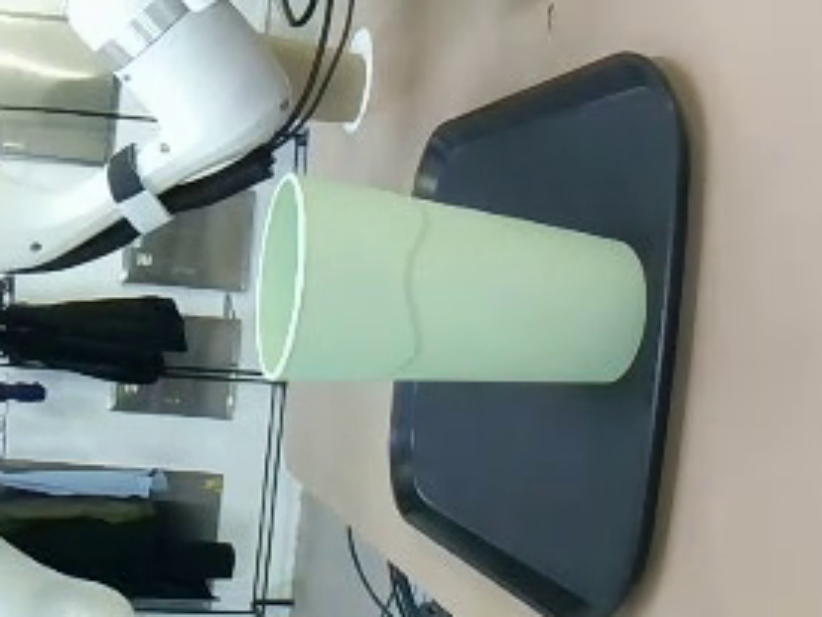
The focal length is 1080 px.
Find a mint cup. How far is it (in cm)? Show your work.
Location: (382, 284)
Edge pixels: (450, 378), (452, 205)
Span in pixels = √((452 - 450)² + (378 - 205)²) = 173 px
Actual span ≈ 7.2 cm
Distance = focal length × actual span / span in pixels = 1080 × 7.2 / 173 = 44.9 cm
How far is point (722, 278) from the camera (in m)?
0.395
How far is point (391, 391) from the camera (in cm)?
81.2
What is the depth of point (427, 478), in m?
0.716
